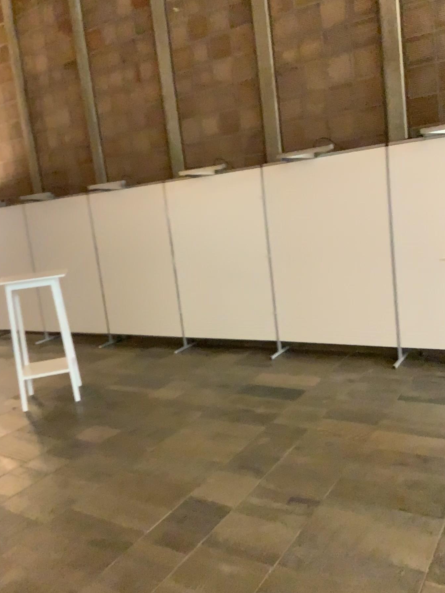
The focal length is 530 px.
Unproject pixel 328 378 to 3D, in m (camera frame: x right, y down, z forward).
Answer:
(0.93, 0.71, 4.64)

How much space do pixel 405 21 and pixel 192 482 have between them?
4.06 m

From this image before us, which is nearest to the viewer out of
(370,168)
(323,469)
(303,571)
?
(303,571)

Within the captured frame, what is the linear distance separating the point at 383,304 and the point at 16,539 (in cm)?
348

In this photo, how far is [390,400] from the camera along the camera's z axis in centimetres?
400

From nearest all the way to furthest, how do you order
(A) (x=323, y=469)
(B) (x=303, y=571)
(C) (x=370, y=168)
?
(B) (x=303, y=571), (A) (x=323, y=469), (C) (x=370, y=168)

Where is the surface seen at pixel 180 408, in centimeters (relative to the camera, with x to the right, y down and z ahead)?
(-35, 91, 435)

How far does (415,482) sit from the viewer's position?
290cm

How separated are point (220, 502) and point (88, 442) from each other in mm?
1358

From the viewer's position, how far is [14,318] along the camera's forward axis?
457 centimetres

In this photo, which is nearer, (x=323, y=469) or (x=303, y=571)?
(x=303, y=571)

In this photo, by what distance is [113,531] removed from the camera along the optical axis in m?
2.77

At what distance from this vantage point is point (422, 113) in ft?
15.0

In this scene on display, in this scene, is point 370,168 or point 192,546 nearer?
point 192,546

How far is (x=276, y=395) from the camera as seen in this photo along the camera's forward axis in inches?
173

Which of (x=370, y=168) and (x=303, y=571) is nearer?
(x=303, y=571)

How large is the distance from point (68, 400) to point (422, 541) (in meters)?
3.30

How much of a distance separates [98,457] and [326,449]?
153 cm

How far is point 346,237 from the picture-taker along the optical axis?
16.1 ft

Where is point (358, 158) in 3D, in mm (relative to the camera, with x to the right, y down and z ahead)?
(1217, -1239, 4728)

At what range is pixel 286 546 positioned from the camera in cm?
250

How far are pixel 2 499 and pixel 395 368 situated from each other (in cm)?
324

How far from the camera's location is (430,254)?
4575mm
